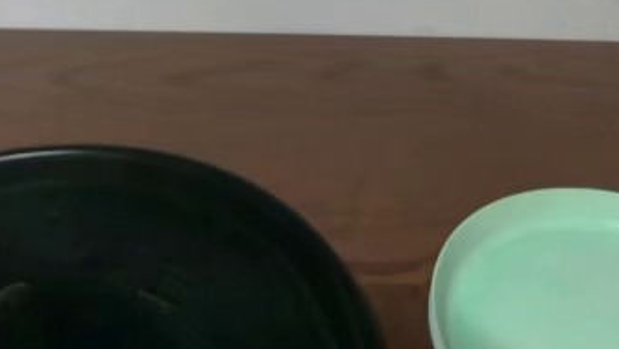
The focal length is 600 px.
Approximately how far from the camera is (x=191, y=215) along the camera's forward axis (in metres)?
0.364

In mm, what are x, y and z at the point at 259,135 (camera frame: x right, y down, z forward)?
(-37, -30, 447)

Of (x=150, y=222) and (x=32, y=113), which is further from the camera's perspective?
(x=32, y=113)

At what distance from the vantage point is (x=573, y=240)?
0.336 meters

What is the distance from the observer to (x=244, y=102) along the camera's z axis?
48.8 cm

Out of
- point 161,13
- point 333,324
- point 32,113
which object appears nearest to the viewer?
point 333,324

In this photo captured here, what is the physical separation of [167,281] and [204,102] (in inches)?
7.84

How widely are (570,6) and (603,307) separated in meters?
0.358

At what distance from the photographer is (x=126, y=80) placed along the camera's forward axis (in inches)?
20.38

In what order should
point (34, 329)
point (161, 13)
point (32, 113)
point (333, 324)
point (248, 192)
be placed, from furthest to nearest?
point (161, 13), point (32, 113), point (248, 192), point (333, 324), point (34, 329)

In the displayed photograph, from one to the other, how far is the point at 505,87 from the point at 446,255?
0.857 ft

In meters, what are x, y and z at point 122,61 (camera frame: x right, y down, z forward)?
(-0.171, -0.104, 0.548)

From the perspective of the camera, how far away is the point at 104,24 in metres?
0.602

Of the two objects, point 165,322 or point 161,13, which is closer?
point 165,322

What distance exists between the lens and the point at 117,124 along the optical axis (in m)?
0.459

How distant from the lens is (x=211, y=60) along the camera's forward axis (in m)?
0.552

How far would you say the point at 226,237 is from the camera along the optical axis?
0.351 m

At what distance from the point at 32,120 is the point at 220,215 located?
203 mm

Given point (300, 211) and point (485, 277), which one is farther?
point (300, 211)

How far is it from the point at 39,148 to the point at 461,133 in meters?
0.294

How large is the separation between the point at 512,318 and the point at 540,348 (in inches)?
0.74

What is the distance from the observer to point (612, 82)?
20.47 inches

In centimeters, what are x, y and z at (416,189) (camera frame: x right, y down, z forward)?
(7.1, 0.9, 39.5)
